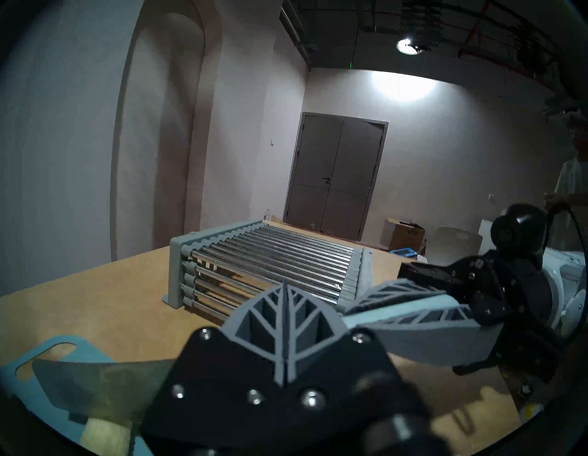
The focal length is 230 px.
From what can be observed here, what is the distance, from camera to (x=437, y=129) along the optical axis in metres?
3.356

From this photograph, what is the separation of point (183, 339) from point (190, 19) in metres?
2.196

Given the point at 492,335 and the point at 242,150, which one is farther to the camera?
the point at 242,150

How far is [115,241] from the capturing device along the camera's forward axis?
1.400 meters

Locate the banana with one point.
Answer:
(105, 435)

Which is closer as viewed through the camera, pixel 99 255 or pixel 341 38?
pixel 99 255

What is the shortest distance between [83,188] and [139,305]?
1147 millimetres

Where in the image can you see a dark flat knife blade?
(96, 381)

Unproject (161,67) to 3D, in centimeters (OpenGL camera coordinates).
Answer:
(-89.3, 111.8, -137.7)

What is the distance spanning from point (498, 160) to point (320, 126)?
3.113 m

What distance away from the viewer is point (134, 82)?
122.8cm

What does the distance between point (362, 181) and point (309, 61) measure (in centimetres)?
238.5

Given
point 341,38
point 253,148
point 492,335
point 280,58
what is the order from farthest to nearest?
point 341,38, point 280,58, point 253,148, point 492,335

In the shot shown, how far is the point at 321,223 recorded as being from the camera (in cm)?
421.1

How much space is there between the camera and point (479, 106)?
3047 mm

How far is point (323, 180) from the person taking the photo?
4.087 meters

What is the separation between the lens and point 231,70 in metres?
1.794

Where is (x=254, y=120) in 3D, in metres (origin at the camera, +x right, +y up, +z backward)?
(-0.359, 1.129, -2.330)

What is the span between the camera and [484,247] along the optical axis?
2851mm
